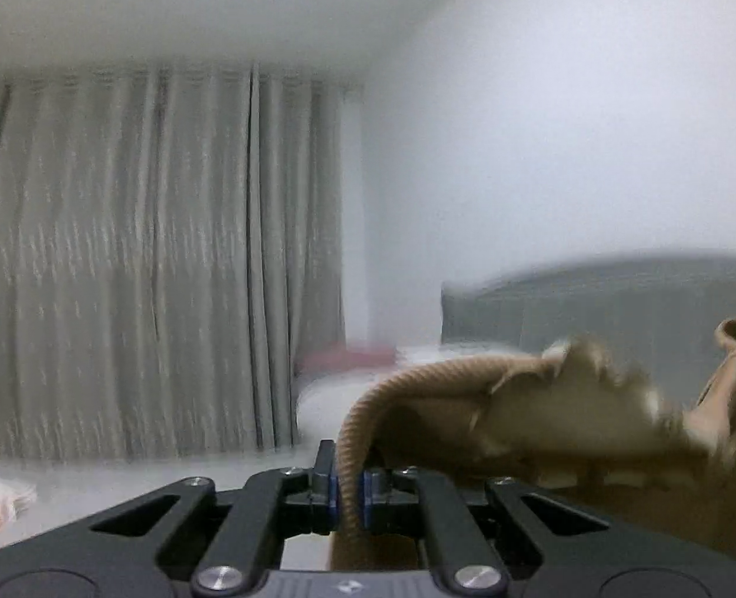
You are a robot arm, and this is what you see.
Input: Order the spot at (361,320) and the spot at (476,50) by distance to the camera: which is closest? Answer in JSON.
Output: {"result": "spot at (476,50)"}
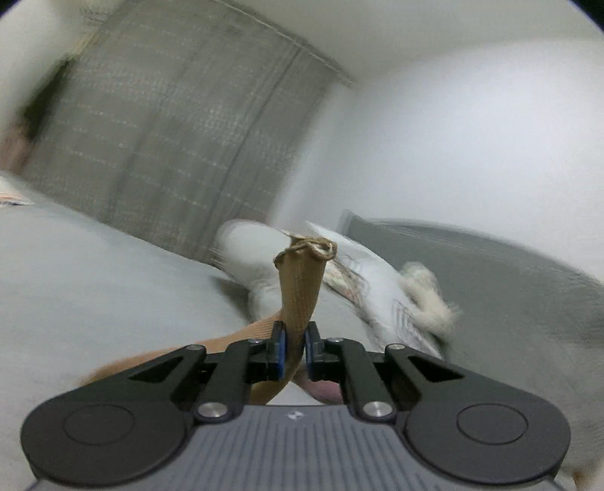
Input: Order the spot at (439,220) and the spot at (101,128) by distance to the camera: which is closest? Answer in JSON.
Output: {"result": "spot at (439,220)"}
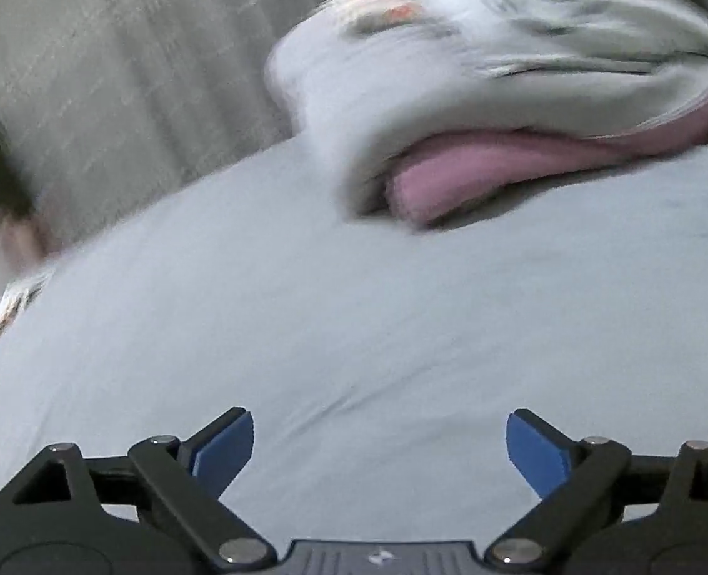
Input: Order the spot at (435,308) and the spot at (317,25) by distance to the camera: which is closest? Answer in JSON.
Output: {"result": "spot at (435,308)"}
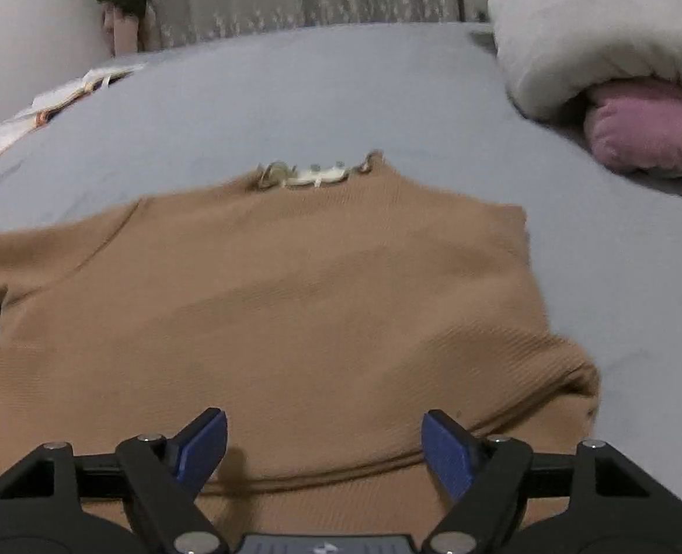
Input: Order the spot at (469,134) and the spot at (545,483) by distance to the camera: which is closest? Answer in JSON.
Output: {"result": "spot at (545,483)"}
